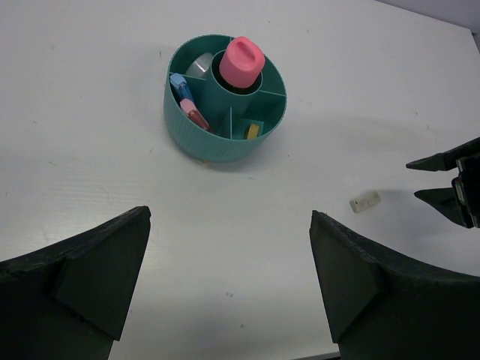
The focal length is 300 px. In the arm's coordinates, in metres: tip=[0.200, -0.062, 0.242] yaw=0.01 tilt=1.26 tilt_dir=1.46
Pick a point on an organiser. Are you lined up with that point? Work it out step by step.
Organiser: at (229, 112)
Where the gripper would land if it went straight down: (171, 260)
Gap right in the image ≈ 0.041 m
Gap up in the image ≈ 0.160 m
Image right, in the arm's axes = (cos(yaw), sin(yaw)) = (cos(0.01), sin(0.01)) = (1.000, 0.010)
Image up, in the arm's axes = (-sin(yaw), cos(yaw)) = (-0.010, 1.000)
Move = gap right × image right + gap up × image up = 0.041 × (1.000, 0.010) + 0.160 × (-0.010, 1.000) = (0.039, 0.160) m
Goal = tip + move = (0.200, -0.062) + (0.039, 0.160) = (0.239, 0.098) m
Distance to move = √(0.039² + 0.160²) = 0.165 m
Lined up (within 0.02 m)? 0.165 ≥ 0.02, so no
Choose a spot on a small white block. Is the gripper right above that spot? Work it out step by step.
Small white block: at (369, 199)
Where the gripper would land if it went straight down: (171, 260)
Gap right in the image ≈ 0.302 m
Gap up in the image ≈ 0.105 m
Image right, in the arm's axes = (cos(yaw), sin(yaw)) = (cos(0.01), sin(0.01)) = (1.000, 0.010)
Image up, in the arm's axes = (-sin(yaw), cos(yaw)) = (-0.010, 1.000)
Move = gap right × image right + gap up × image up = 0.302 × (1.000, 0.010) + 0.105 × (-0.010, 1.000) = (0.301, 0.108) m
Goal = tip + move = (0.200, -0.062) + (0.301, 0.108) = (0.501, 0.046) m
Distance to move = √(0.301² + 0.108²) = 0.320 m
Lined up (within 0.02 m)? 0.320 ≥ 0.02, so no
